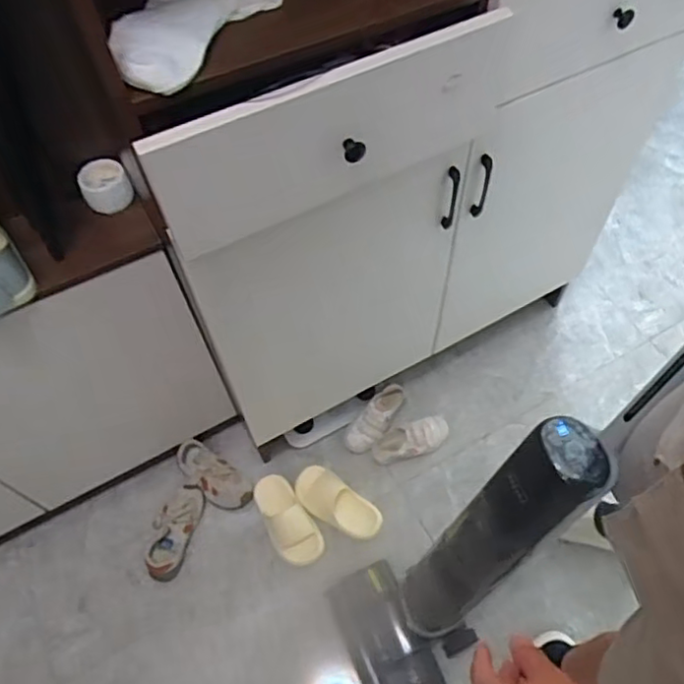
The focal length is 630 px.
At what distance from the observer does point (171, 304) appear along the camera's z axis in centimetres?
114.5

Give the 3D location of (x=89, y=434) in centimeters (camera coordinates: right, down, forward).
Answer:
(-51.2, 18.9, 132.9)

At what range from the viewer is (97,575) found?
4.834 ft

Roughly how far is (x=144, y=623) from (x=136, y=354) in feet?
2.00

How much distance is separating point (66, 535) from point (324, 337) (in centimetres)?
82.5

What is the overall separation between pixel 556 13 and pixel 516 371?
1005 millimetres

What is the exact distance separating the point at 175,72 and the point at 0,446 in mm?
846

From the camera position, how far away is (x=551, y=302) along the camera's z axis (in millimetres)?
1718

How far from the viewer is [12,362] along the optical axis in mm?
1077

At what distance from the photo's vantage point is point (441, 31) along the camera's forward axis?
2.248 feet

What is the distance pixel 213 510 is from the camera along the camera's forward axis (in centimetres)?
148.5

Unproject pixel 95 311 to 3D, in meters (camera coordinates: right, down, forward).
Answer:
(-0.404, -0.051, 1.077)

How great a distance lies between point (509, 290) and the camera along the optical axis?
1.38 metres

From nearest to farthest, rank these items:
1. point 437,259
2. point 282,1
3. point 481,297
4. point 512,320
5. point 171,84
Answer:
point 171,84 → point 282,1 → point 437,259 → point 481,297 → point 512,320

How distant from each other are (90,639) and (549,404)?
1.19 metres

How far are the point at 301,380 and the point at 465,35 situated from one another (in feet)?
2.47

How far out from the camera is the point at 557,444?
86.7 centimetres

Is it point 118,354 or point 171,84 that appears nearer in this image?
point 171,84

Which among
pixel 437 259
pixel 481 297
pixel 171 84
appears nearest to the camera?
pixel 171 84

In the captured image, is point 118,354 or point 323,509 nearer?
point 118,354

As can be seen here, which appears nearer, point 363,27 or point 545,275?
point 363,27

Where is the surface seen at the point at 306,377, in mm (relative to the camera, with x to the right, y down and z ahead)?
(-69, 72, 1288)

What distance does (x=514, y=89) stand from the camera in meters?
0.86
